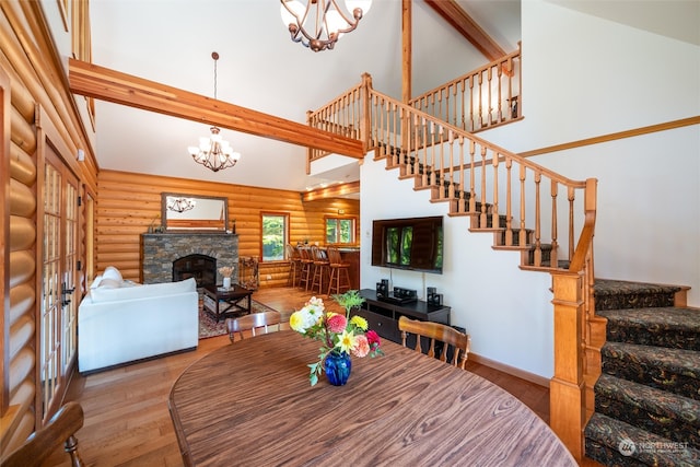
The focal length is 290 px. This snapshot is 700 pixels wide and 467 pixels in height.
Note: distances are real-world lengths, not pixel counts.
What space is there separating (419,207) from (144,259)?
568 centimetres

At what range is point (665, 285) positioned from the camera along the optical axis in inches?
107

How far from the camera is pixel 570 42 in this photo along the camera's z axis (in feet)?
11.3

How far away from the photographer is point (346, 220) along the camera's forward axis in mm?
9852

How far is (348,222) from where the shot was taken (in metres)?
9.96

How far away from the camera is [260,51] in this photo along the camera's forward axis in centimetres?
474

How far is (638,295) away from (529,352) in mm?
1041

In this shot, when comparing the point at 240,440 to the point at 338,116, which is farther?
the point at 338,116

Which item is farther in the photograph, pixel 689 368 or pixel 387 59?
pixel 387 59

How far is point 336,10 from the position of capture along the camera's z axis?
2.67m

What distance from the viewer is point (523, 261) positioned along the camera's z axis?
273cm

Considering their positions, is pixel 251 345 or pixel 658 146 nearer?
pixel 251 345

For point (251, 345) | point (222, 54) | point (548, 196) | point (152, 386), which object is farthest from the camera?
point (222, 54)

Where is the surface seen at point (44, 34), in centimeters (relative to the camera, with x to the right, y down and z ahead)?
(-163, -106, 156)

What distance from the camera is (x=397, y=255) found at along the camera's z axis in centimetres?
380

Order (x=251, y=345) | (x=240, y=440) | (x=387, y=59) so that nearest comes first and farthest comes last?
(x=240, y=440) → (x=251, y=345) → (x=387, y=59)

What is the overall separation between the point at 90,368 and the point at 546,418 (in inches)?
156

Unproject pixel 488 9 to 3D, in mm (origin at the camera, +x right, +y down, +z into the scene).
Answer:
(2513, -4073, 5309)

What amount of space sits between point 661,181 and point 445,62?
4.79 meters

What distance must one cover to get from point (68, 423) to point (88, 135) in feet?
13.4

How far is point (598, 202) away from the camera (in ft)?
10.7

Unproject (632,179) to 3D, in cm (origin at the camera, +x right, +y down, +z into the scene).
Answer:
(294, -56, 304)

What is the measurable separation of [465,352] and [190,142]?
619 cm
